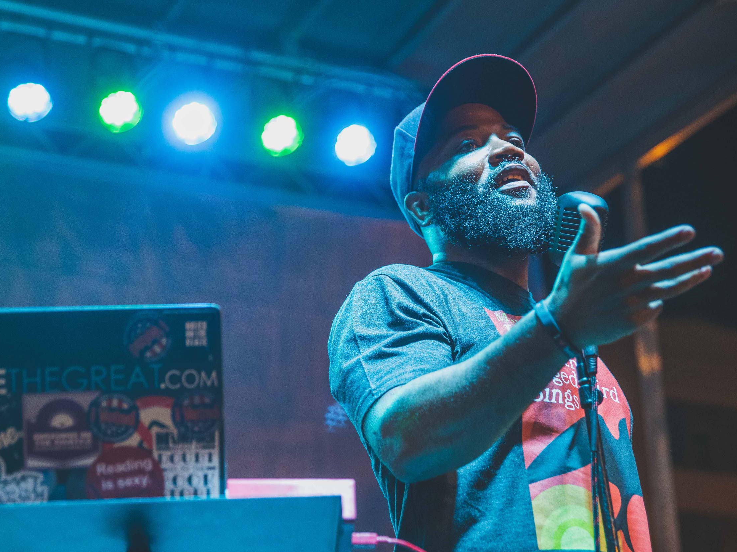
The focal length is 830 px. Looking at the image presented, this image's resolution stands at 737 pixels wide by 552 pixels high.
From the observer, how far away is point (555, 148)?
4346 millimetres

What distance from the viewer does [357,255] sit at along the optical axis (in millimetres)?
4411

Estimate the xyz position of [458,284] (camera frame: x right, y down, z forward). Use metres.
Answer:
(0.19, 0.02, 1.71)

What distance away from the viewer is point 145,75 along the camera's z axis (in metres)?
3.87

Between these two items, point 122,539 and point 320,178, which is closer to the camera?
point 122,539

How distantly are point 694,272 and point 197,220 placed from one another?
333cm

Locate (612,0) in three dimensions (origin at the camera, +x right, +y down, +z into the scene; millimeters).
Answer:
(1069, -1205, 3631)

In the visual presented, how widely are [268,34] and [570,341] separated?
3.19m

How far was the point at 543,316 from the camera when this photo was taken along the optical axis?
1.12 meters

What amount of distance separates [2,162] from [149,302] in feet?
3.01

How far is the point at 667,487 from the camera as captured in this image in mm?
4007

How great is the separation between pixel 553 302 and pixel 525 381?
12 cm

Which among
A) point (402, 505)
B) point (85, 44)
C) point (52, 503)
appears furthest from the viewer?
point (85, 44)

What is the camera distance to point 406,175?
6.95ft

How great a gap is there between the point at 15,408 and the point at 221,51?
3.21 meters

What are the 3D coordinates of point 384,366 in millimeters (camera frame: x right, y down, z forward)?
(25, 145, 1332)

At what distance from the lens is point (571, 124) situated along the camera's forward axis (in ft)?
13.8

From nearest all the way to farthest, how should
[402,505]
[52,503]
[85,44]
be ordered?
1. [52,503]
2. [402,505]
3. [85,44]

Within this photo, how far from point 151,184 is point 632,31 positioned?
237cm

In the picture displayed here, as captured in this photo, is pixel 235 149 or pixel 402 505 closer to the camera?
pixel 402 505

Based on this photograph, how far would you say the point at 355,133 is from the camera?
426 cm

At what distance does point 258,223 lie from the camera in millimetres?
4219
